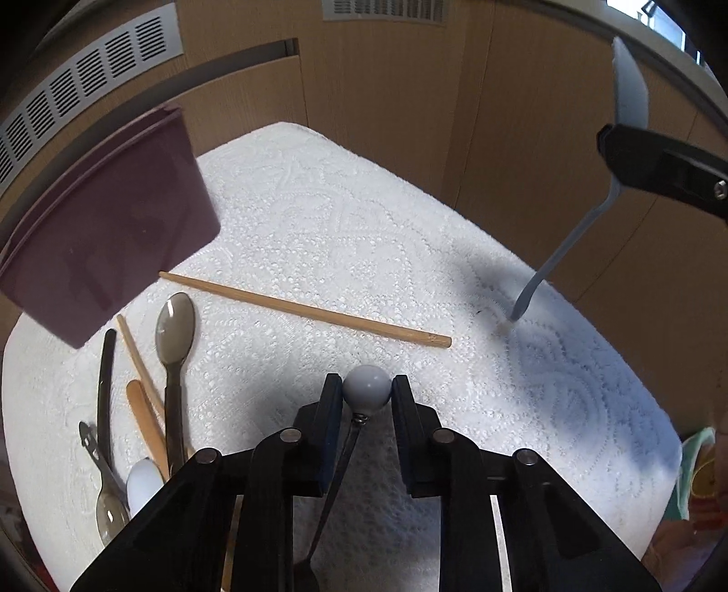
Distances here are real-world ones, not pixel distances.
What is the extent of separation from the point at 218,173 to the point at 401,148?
16.60 inches

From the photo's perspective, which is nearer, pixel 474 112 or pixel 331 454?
pixel 331 454

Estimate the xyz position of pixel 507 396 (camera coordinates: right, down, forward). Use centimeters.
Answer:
(7.8, 4.9, 13.3)

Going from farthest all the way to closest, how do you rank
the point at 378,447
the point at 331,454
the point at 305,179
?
the point at 305,179 → the point at 378,447 → the point at 331,454

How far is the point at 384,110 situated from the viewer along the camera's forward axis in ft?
1.405

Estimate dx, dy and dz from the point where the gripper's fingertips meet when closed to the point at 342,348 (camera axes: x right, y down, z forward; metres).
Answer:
(-0.012, -0.013, 0.019)

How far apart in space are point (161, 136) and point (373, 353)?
0.181 metres

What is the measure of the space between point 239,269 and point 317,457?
145 millimetres

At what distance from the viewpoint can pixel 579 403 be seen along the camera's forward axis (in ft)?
0.415

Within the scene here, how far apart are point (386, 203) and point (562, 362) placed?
173mm

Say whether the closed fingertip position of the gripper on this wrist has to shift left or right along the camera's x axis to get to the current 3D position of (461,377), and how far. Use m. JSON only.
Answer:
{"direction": "right", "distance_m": 0.052}

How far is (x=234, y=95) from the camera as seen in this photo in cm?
25.1

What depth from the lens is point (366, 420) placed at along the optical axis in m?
0.121

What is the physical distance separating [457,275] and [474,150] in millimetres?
596

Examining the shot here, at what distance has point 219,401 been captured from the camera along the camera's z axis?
13.2 cm

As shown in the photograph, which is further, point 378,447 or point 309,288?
point 309,288

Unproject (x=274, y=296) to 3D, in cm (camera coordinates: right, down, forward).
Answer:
(-5.6, -0.7, 16.7)

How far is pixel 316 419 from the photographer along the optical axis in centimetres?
8.9

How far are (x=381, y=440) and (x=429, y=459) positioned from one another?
0.184 ft

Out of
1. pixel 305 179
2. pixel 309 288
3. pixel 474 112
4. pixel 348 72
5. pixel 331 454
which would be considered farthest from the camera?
pixel 474 112

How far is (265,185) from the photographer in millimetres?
227

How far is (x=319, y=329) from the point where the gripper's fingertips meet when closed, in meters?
0.042

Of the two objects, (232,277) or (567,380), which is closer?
(567,380)

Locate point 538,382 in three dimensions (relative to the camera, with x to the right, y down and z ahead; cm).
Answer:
(10.1, 4.4, 13.6)

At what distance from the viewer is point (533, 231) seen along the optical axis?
23.85 inches

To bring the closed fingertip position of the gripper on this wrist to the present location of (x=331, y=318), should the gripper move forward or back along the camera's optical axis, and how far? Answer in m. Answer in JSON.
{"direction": "forward", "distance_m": 0.025}

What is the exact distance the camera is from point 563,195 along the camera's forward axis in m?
0.471
